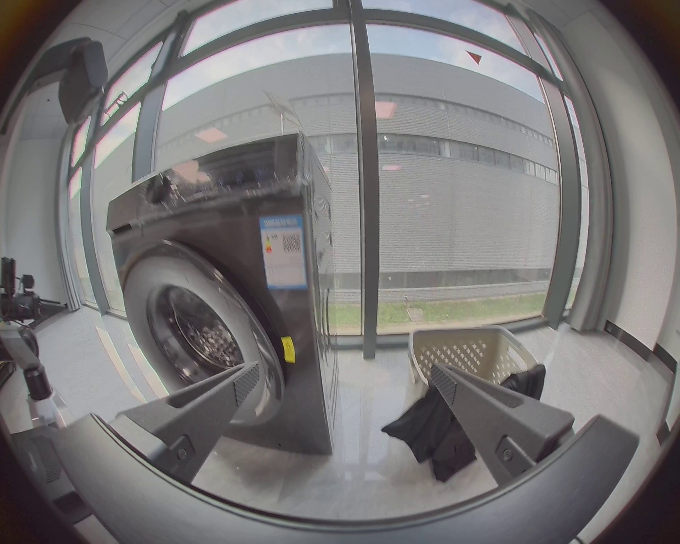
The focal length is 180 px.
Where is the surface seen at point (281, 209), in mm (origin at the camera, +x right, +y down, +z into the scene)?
(-84, -89, 245)

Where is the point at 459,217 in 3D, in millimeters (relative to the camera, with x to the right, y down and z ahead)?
(622, -288, 839)

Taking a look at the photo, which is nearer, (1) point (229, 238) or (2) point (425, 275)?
(1) point (229, 238)

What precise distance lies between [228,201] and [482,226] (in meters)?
1.13

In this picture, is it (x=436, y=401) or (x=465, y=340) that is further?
(x=465, y=340)

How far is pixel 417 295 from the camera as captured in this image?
3.190 ft

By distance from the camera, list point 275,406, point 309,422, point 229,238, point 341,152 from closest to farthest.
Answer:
1. point 229,238
2. point 275,406
3. point 309,422
4. point 341,152

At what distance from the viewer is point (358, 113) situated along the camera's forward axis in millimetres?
658

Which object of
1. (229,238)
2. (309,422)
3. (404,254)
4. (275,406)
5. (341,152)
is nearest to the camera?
(229,238)

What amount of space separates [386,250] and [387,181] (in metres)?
0.34

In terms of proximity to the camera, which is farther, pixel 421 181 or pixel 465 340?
pixel 421 181

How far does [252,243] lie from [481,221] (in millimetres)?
1096

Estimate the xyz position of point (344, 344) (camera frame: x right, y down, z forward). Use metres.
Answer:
(0.025, 0.409, 0.997)

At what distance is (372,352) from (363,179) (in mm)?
820

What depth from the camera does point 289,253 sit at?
26.3cm

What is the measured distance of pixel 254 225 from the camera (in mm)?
252

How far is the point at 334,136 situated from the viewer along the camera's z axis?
76.2 cm

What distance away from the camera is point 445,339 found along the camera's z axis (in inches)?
22.01

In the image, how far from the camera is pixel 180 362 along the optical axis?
14.64 inches

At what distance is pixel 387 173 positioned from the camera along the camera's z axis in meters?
0.80

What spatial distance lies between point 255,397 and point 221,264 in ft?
0.89

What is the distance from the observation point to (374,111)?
1.968 feet

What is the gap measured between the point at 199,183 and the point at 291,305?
0.25 metres
